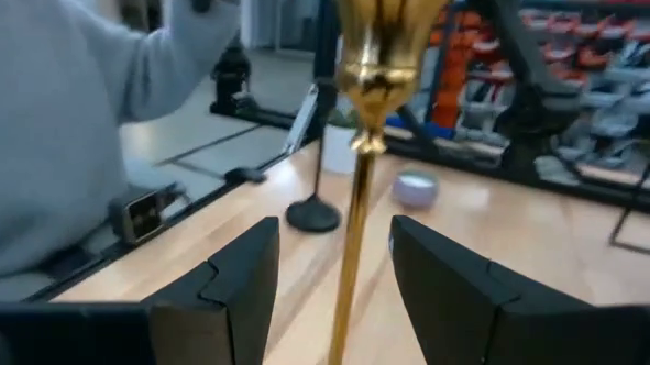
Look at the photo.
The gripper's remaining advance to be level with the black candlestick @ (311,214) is 29.0 centimeters.
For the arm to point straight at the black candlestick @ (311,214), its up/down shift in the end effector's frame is 14.7 centimeters down.
